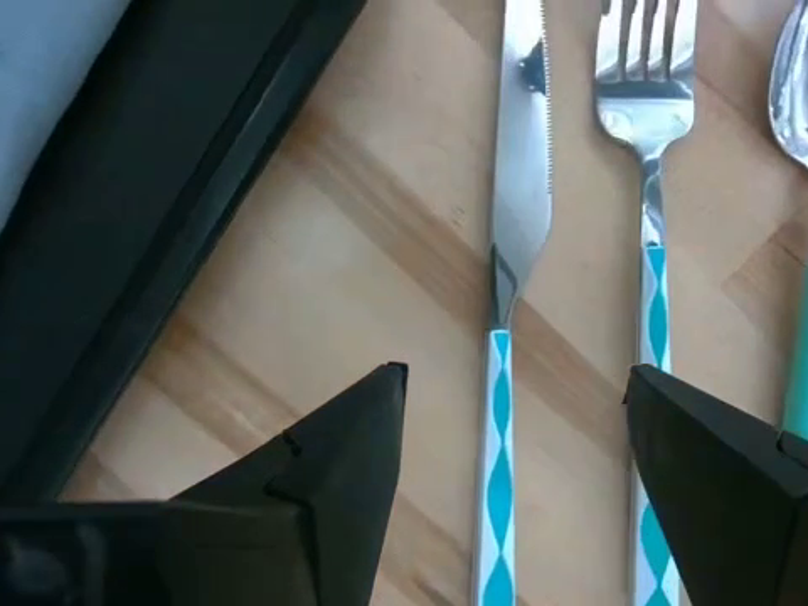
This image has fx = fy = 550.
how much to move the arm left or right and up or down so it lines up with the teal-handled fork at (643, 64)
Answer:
3.7 centimeters right, 6.5 centimeters up
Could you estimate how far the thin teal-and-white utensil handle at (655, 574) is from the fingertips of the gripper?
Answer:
10.8 centimeters
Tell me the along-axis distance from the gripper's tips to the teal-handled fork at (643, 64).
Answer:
7.5 centimeters
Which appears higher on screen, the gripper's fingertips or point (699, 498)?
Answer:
the gripper's fingertips
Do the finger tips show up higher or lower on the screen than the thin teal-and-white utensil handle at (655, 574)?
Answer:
higher
